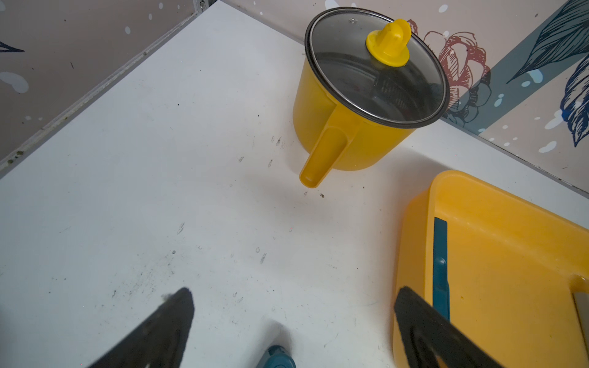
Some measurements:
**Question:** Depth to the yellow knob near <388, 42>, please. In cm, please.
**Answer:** The yellow knob near <388, 42> sits about 20.3 centimetres away.

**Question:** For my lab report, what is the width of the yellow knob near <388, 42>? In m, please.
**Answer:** About 0.039 metres, judging by the image.

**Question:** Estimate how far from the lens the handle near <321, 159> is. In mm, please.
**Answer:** It's 220 millimetres away.

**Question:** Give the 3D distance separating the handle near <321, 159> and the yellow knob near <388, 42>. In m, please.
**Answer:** Just about 0.124 metres.

